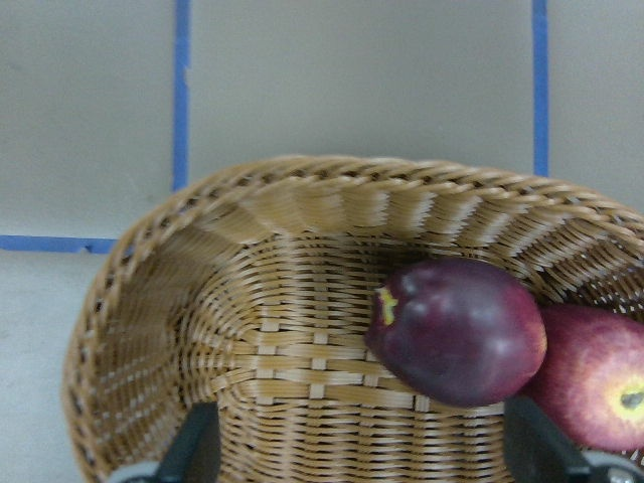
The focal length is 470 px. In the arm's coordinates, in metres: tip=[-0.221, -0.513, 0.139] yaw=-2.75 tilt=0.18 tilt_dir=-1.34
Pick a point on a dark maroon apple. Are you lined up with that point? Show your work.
Dark maroon apple: at (457, 326)
Going straight down, the gripper lands at: (340, 351)
Offset right in the picture ≈ 0.053 m
Offset up in the picture ≈ 0.021 m
Picture right, in the arm's axes = (cos(yaw), sin(yaw)) = (cos(-2.75), sin(-2.75)) = (-0.924, -0.382)
Picture up, in the arm's axes = (-sin(yaw), cos(yaw)) = (0.382, -0.924)
Move = offset right * picture right + offset up * picture up = 0.053 * (-0.924, -0.382) + 0.021 * (0.382, -0.924) = (-0.041, -0.040) m
New position = tip + move = (-0.221, -0.513) + (-0.041, -0.040) = (-0.262, -0.553) m
Distance to move = sqrt((-0.041)^2 + (-0.040)^2) = 0.057 m
Lined up (within 0.02 m)? 0.057 >= 0.02, so no
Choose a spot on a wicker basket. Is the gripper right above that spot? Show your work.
Wicker basket: at (231, 299)
Going straight down, the gripper lands at: (340, 351)
Offset right in the picture ≈ -0.065 m
Offset up in the picture ≈ 0.033 m
Picture right, in the arm's axes = (cos(yaw), sin(yaw)) = (cos(-2.75), sin(-2.75)) = (-0.924, -0.382)
Picture up, in the arm's axes = (-sin(yaw), cos(yaw)) = (0.382, -0.924)
Move = offset right * picture right + offset up * picture up = -0.065 * (-0.924, -0.382) + 0.033 * (0.382, -0.924) = (0.073, -0.006) m
New position = tip + move = (-0.221, -0.513) + (0.073, -0.006) = (-0.148, -0.519) m
Distance to move = sqrt(0.073^2 + (-0.006)^2) = 0.073 m
Lined up (within 0.02 m)? 0.073 >= 0.02, so no
